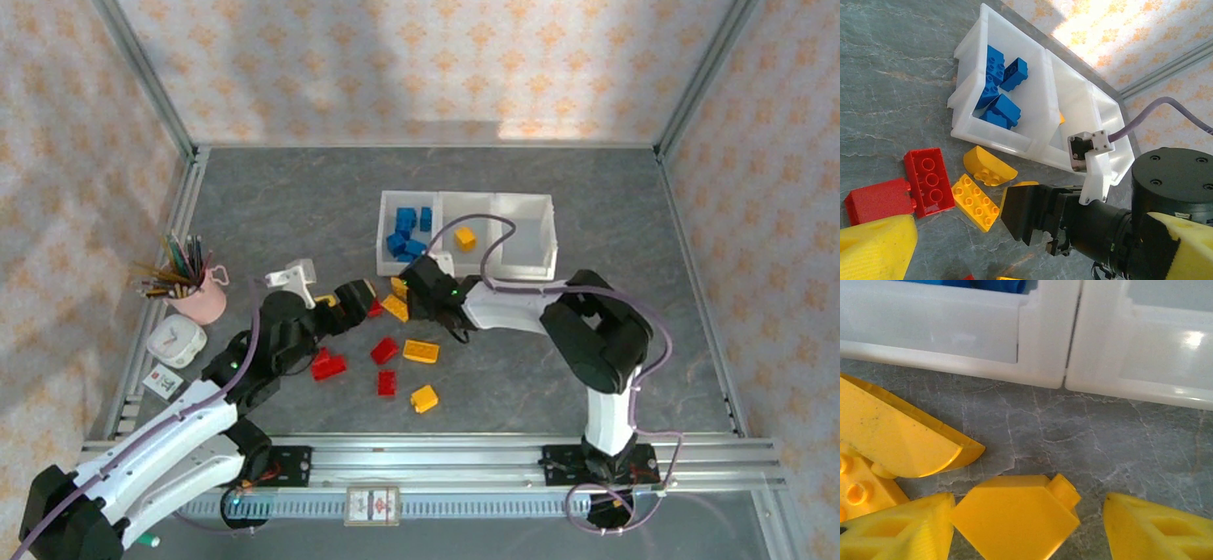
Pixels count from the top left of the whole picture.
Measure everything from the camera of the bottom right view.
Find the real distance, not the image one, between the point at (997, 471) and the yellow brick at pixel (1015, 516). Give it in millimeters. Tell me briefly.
Roughly 35 mm.
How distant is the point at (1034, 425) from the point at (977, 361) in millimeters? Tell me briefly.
About 42 mm.
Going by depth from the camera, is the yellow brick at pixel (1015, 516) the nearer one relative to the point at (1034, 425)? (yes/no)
yes
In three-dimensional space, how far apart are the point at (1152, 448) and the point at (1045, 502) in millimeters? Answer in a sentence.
I'd say 58 mm.
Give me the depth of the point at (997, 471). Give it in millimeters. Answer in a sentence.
It's 103 mm away.
